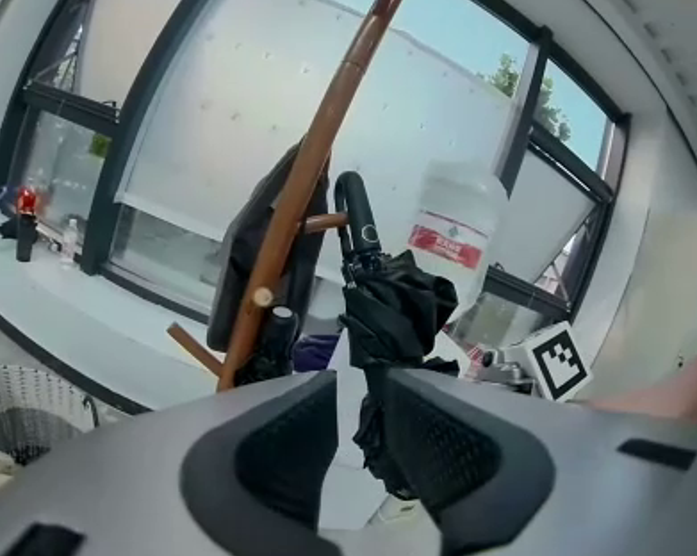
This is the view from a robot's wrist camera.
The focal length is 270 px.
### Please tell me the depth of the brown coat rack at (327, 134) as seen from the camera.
~10.7 in

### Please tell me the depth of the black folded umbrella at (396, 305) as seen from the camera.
~8.7 in

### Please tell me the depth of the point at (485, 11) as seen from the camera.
~36.8 in

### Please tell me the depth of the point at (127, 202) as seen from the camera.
~39.6 in

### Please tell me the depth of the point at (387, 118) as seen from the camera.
~41.6 in

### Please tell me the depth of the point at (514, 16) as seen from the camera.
~35.8 in

